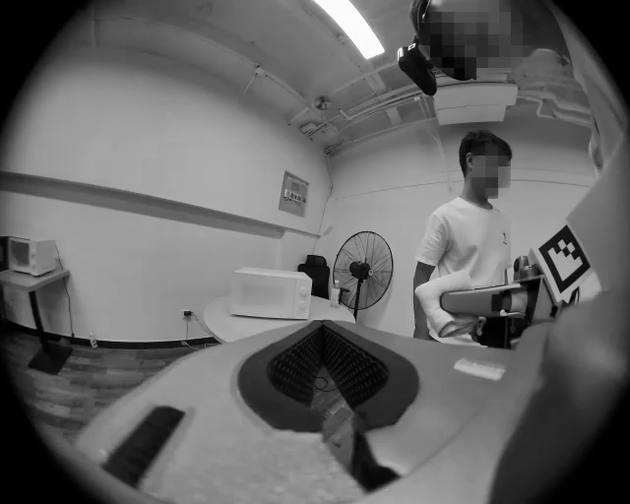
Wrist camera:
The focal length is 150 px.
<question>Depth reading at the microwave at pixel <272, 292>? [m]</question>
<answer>0.79</answer>
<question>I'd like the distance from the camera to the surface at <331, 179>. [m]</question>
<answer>2.45</answer>
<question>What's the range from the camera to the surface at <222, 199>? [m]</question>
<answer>1.29</answer>
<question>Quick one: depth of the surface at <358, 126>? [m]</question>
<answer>1.96</answer>
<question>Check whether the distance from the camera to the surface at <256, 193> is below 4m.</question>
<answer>yes</answer>
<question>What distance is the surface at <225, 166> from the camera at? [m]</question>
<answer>1.27</answer>
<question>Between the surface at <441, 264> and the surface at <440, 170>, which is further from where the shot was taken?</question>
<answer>surface at <440, 170></answer>
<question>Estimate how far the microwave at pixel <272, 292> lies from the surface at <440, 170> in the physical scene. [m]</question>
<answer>2.14</answer>
